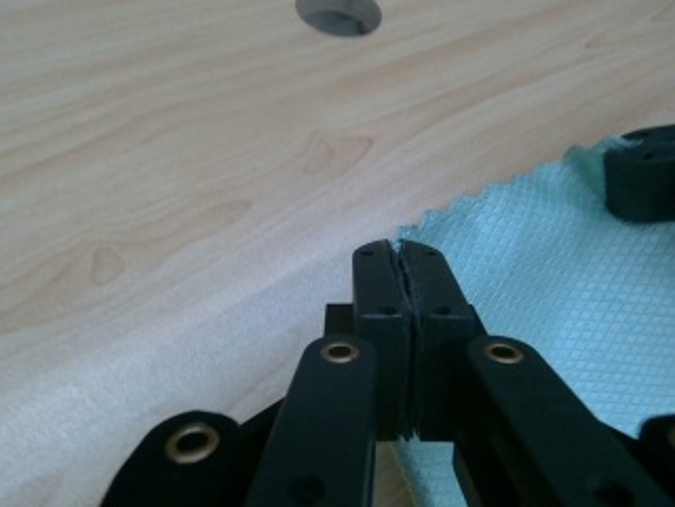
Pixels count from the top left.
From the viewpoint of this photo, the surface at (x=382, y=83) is 0.239 m away.
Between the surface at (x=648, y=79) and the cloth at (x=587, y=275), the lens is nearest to the cloth at (x=587, y=275).
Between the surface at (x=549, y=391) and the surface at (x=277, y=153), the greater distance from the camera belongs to the surface at (x=277, y=153).
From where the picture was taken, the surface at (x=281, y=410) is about 0.060 m away.
